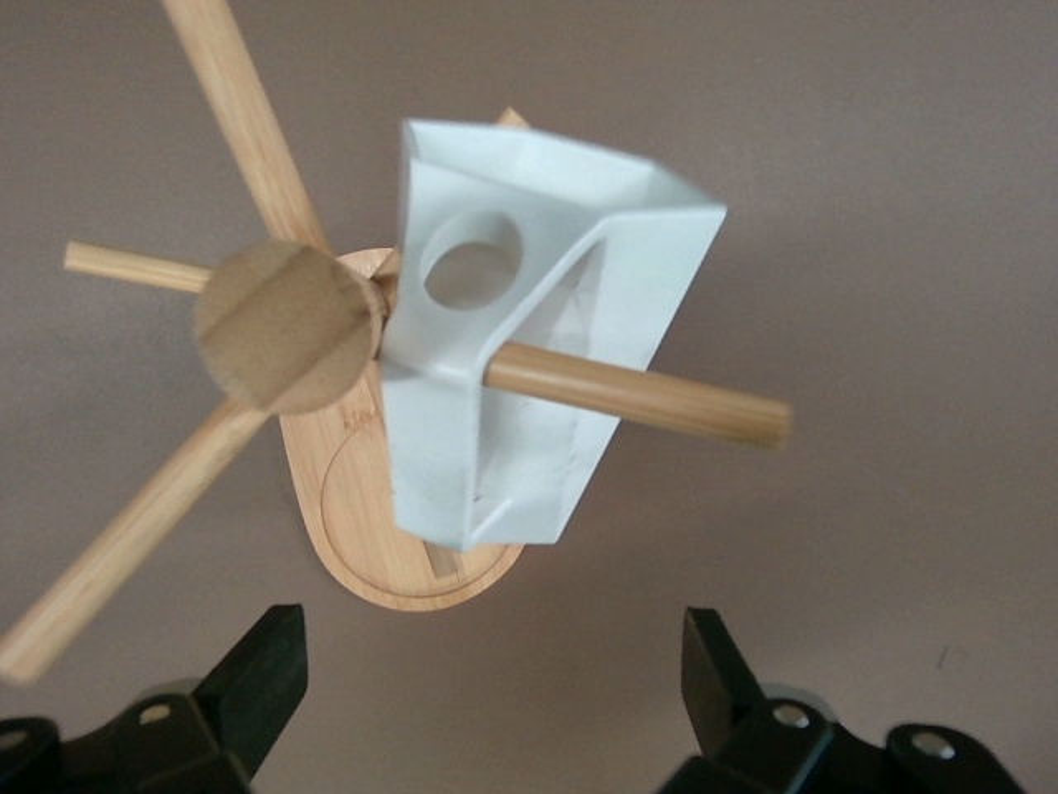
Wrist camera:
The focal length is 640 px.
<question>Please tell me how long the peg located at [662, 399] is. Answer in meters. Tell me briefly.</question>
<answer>About 0.054 metres.</answer>
